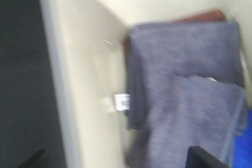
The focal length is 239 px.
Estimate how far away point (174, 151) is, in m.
0.34
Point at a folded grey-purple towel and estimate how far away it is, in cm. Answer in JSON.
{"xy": [188, 117], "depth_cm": 36.0}
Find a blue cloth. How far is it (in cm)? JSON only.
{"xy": [251, 155], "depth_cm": 35.4}
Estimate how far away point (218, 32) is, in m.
0.37
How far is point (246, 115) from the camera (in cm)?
35.0
